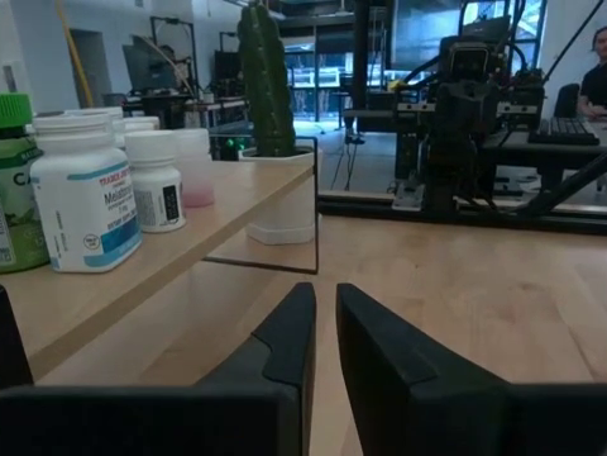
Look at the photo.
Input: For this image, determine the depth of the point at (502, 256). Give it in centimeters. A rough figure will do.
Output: The camera is 59 cm from the point at (502, 256).
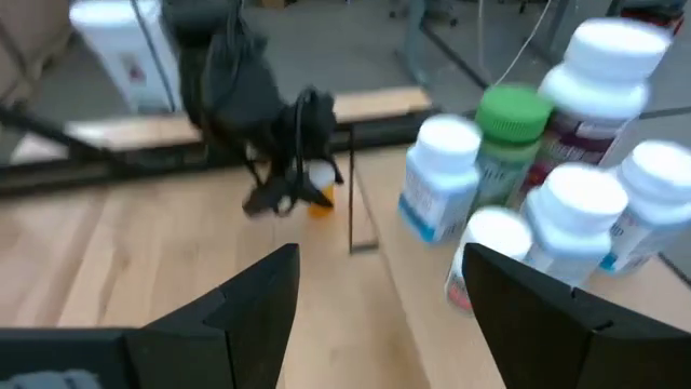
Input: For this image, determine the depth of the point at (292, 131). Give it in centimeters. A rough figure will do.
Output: The camera is 36 cm from the point at (292, 131).
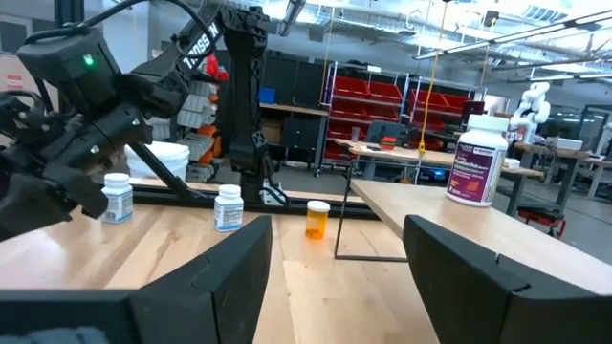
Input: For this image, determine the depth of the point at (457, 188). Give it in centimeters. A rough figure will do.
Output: The camera is 45 cm from the point at (457, 188).
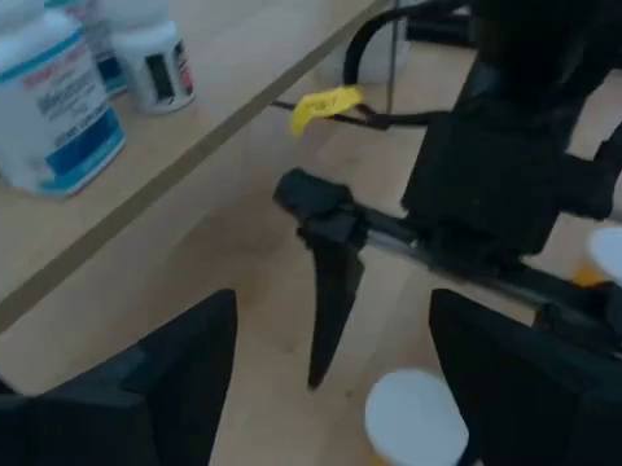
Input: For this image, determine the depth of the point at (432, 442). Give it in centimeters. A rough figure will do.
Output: The camera is 18 cm from the point at (432, 442).
